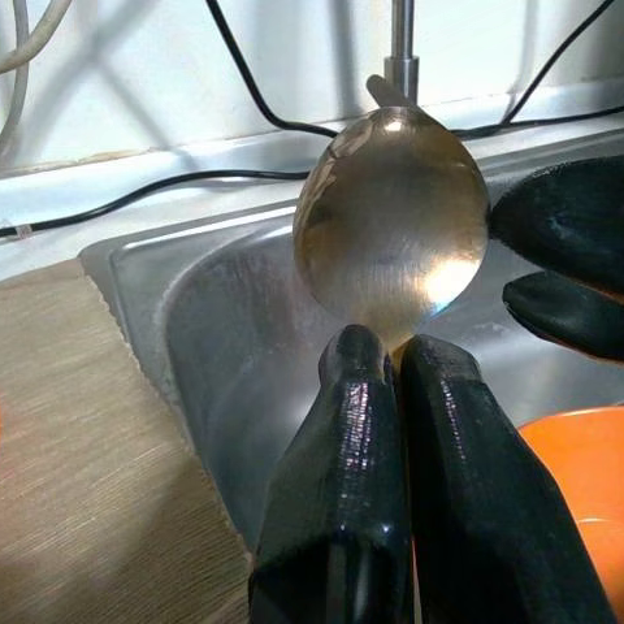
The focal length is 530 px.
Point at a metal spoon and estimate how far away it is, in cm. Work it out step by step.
Location: (388, 234)
Opposite edges: (334, 314), (450, 133)
Size in pixels = √((450 - 334)² + (314 - 133)²) = 215 px
True size ≈ 5.1 cm
Depth = focal length × true size / size in pixels = 530 × 5.1 / 215 = 12.6 cm
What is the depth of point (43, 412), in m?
0.21
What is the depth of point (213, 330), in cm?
34.4
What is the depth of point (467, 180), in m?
0.12
